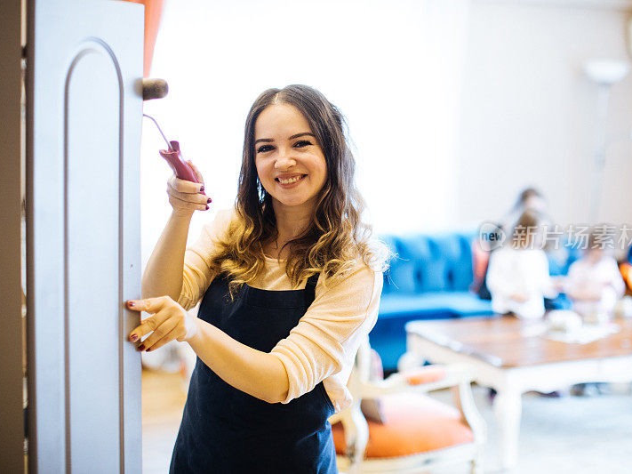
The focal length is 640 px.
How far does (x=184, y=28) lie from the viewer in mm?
4269

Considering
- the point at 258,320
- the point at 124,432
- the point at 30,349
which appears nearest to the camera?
the point at 30,349

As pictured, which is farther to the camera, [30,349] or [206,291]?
[206,291]

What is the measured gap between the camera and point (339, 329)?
105cm

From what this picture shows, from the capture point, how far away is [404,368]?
3.36 meters

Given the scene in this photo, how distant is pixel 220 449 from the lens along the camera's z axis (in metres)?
1.16

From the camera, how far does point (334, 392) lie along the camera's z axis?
1.14m

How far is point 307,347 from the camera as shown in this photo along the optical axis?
101 cm

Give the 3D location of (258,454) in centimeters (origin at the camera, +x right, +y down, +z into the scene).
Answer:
(-10, 39, 115)

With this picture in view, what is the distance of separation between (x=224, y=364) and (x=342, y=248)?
0.34 metres

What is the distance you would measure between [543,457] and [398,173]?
2.62 m

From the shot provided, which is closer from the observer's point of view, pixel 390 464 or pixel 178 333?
pixel 178 333

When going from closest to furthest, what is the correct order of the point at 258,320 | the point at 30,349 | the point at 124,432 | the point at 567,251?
the point at 30,349
the point at 124,432
the point at 258,320
the point at 567,251

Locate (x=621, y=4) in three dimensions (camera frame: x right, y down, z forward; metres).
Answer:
(2.76, -2.10, 5.74)

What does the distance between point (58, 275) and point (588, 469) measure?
2.85 m

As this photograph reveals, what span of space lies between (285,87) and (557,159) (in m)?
5.09

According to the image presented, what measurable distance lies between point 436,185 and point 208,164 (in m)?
1.90

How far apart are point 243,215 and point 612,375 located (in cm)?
235

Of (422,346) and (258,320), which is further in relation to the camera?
(422,346)

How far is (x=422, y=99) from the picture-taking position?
5.10 meters

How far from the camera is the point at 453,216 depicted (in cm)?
535

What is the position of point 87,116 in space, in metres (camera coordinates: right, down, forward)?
(-0.26, -0.14, 0.74)

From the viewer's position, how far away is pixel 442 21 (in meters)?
5.07
